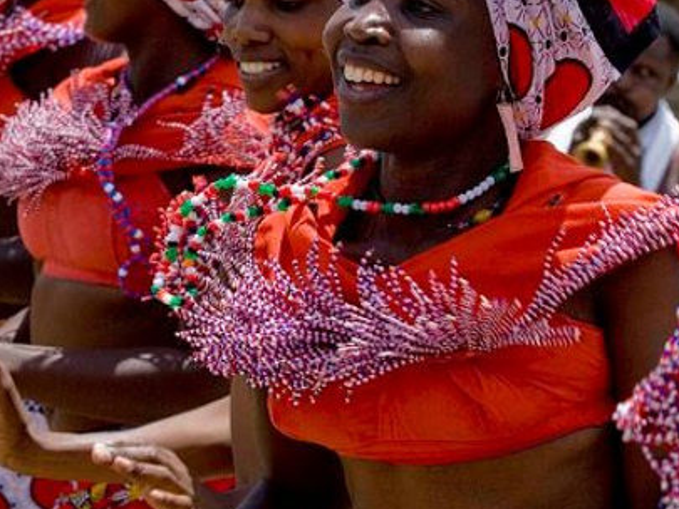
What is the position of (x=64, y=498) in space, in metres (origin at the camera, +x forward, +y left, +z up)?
(4.88, 0.55, -0.48)

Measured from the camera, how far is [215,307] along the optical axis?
370cm

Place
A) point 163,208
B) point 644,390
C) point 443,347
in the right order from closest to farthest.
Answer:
point 644,390, point 443,347, point 163,208

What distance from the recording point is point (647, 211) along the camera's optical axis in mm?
3308

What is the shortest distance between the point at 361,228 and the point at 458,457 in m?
0.44

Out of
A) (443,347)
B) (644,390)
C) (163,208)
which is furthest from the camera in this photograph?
(163,208)

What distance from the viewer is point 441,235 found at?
347 centimetres

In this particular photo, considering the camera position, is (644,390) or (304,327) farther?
(304,327)

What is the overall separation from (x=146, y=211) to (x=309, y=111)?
0.74 metres

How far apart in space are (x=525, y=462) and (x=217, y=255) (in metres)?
0.79

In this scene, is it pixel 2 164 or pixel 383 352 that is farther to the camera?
pixel 2 164

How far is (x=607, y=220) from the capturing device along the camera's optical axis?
329cm

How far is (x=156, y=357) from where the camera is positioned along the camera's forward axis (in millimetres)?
4645

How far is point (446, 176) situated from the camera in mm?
3545

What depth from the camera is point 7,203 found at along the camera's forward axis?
18.2 feet

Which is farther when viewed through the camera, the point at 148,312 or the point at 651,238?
the point at 148,312

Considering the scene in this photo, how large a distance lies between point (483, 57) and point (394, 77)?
0.43ft

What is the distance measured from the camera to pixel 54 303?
4.87m

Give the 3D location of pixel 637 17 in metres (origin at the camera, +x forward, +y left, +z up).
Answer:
(3.53, -0.42, 0.34)

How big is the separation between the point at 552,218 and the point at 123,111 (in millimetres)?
1741

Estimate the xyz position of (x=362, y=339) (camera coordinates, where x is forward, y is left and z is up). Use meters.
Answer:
(3.30, -0.03, -0.11)

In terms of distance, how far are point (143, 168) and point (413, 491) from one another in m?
1.58

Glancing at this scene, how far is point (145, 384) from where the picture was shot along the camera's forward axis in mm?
4600
